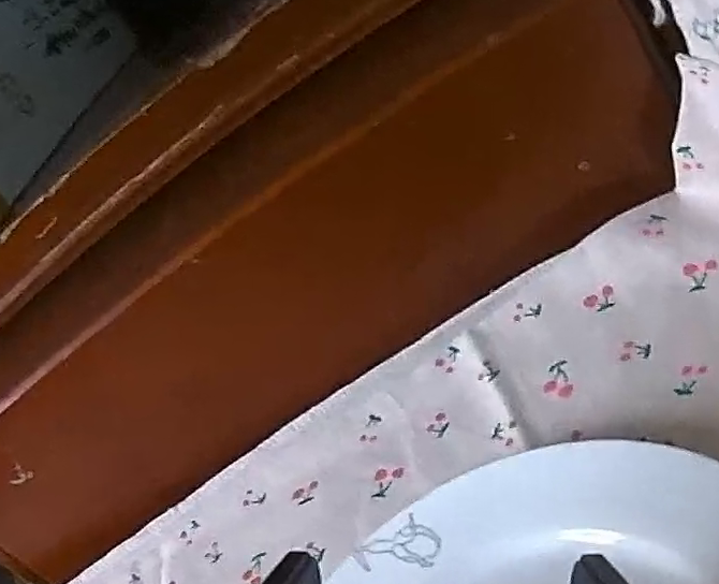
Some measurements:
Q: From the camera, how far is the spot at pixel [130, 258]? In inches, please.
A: 13.1 inches
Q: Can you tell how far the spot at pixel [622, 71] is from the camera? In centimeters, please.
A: 31.8 centimeters
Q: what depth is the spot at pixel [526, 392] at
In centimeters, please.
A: 31.0 centimeters
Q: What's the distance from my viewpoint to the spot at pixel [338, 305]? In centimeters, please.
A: 36.1 centimeters
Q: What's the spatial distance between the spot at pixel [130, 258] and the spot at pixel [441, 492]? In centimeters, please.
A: 16.3 centimeters
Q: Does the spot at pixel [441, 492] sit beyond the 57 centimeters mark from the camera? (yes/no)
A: no
